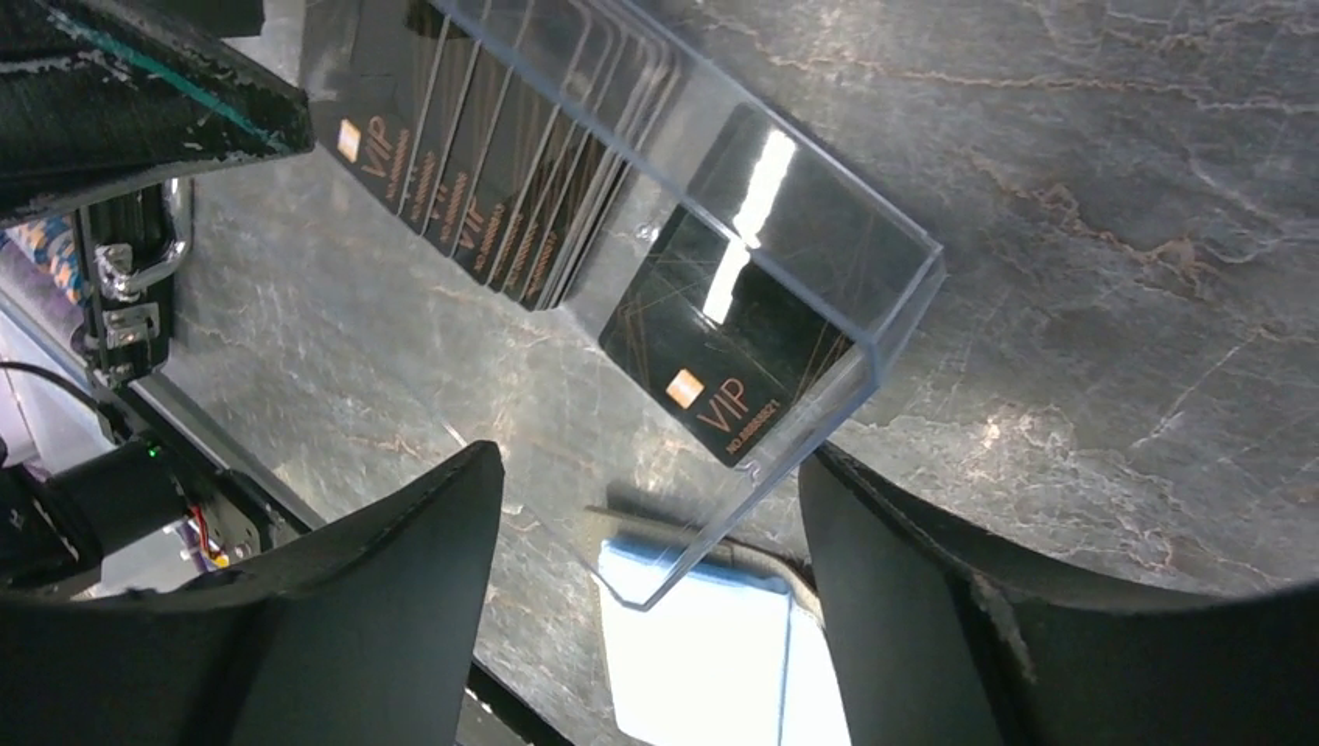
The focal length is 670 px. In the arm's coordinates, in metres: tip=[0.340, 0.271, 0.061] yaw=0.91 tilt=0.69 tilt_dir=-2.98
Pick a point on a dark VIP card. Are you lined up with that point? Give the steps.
Dark VIP card: at (720, 342)
Where the gripper would land if lowered vertically: (739, 376)
Error right in the picture ≈ -0.007 m
Error up in the picture ≈ 0.009 m
Picture right, in the arm's axes = (cos(yaw), sin(yaw)) = (cos(0.91), sin(0.91)) = (0.614, 0.790)
Picture up, in the arm's axes = (-sin(yaw), cos(yaw)) = (-0.790, 0.614)
Move = error right · picture right + error up · picture up = -0.007 · (0.614, 0.790) + 0.009 · (-0.790, 0.614) = (-0.011, 0.000) m
Goal = tip + move = (0.340, 0.271) + (-0.011, 0.000) = (0.329, 0.271) m
Length of the move = √((-0.011)² + 0.000²) = 0.011 m
Lined up (within 0.02 m)? 0.011 < 0.02, so yes
